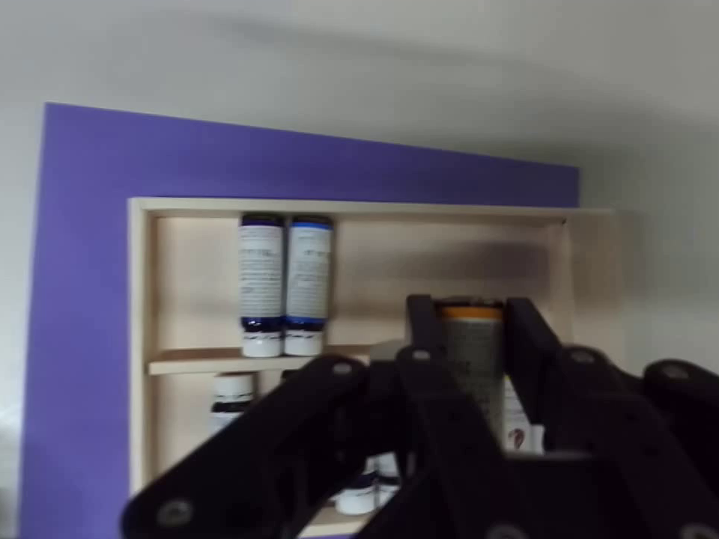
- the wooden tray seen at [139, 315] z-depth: 11.3 inches
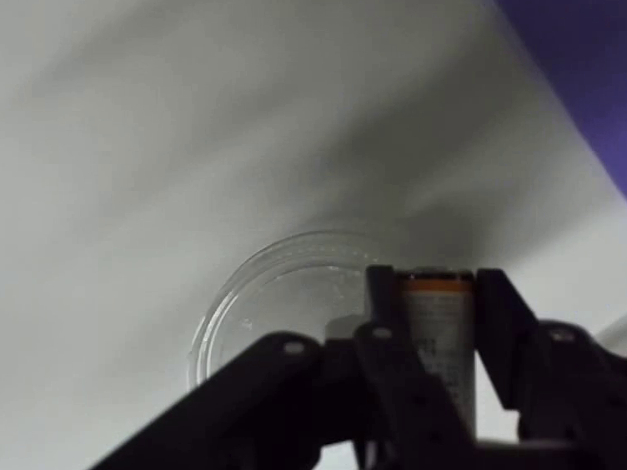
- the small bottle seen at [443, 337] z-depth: 6.4 inches
